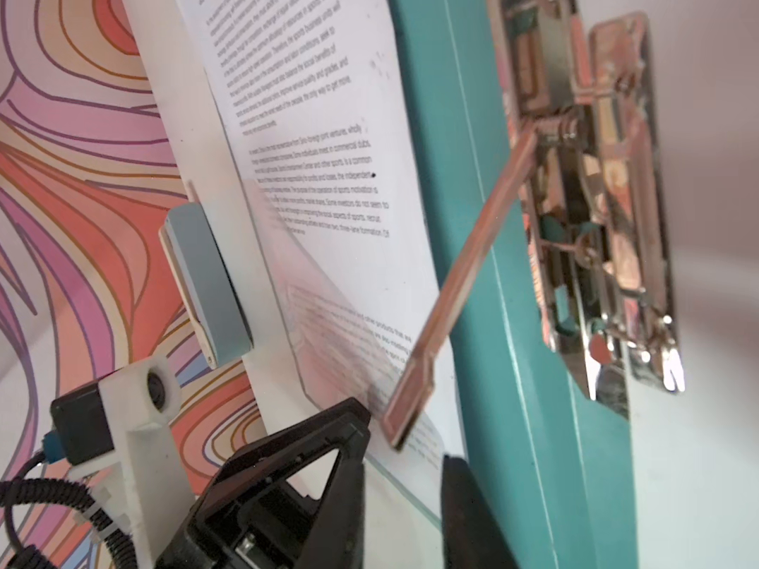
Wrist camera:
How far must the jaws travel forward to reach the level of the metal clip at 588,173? Around 2.6 centimeters.
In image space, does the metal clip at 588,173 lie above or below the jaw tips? Above.
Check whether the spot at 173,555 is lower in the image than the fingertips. Yes.
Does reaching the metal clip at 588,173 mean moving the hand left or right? Right.
